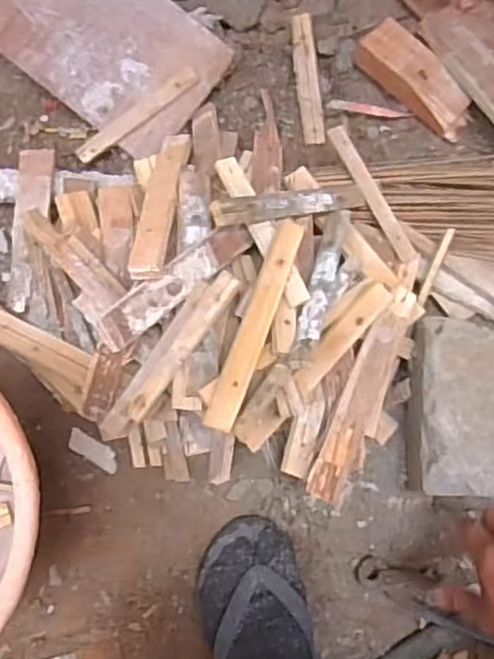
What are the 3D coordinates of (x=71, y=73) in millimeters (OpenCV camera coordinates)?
(-192, -281, 731)

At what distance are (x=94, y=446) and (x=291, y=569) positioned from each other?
0.232 metres

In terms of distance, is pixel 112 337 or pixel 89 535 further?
pixel 89 535

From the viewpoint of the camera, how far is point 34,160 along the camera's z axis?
2.242 feet

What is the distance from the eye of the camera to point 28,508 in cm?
44.8

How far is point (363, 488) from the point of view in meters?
0.672

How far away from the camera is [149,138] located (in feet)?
2.442

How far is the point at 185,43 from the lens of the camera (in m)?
0.744

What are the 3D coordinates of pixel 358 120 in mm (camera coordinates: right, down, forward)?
(132, -248, 772)

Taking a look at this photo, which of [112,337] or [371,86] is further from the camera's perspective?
[371,86]

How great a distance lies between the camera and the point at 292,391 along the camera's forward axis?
0.599m

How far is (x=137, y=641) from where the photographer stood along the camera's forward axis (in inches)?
25.82

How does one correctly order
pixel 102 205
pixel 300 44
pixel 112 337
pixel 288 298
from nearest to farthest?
1. pixel 112 337
2. pixel 288 298
3. pixel 102 205
4. pixel 300 44

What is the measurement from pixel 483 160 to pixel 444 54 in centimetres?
12.8

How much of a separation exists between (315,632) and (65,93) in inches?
25.12

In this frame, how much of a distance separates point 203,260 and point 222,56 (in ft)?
1.012

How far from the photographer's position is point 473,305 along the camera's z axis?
700 millimetres

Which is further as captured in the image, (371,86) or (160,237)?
(371,86)

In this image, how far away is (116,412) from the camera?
58.4 centimetres

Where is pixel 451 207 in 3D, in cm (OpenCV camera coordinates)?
(22.0, -13.2, 69.4)

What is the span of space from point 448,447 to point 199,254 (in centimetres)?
28.5

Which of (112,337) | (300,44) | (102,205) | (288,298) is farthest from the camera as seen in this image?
(300,44)

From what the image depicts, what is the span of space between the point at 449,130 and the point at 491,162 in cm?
6.3
